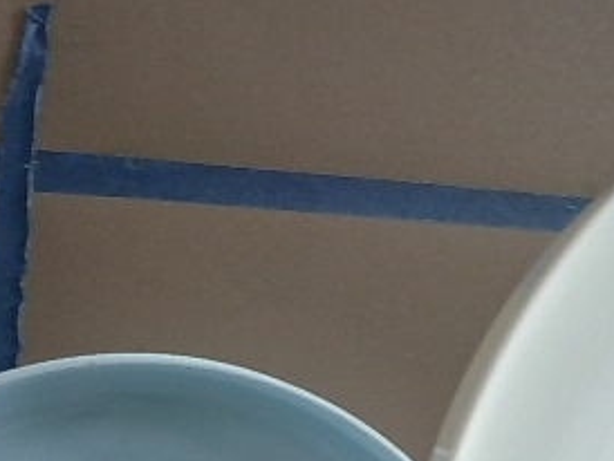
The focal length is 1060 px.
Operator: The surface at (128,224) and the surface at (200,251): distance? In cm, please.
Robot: 1.8
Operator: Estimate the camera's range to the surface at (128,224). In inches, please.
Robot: 9.7
